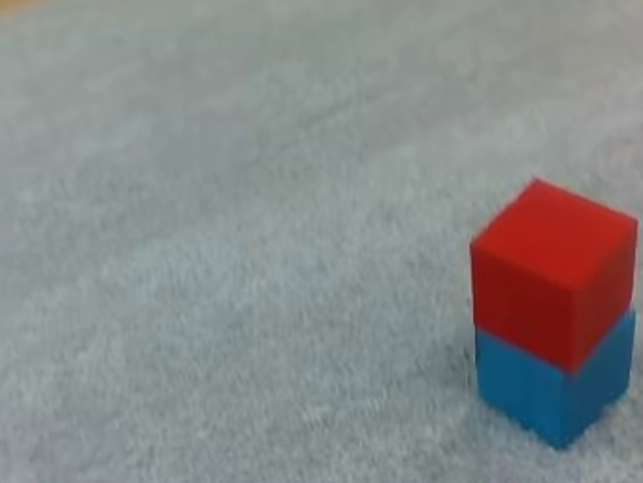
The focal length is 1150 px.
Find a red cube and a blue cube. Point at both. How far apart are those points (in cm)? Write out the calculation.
Red cube: at (553, 259), depth ≈ 35.9 cm
Blue cube: at (549, 400), depth ≈ 39.0 cm
Difference in the image plane ≈ 4.8 cm
Depth difference = 39.0 - 35.9 = 3.1 cm
Distance = √(difference in the image plane² + depth difference²) = √(4.8² + 3.1²) = 5.7 cm
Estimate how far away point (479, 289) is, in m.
0.38
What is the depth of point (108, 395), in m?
0.44
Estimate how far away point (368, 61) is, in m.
0.59
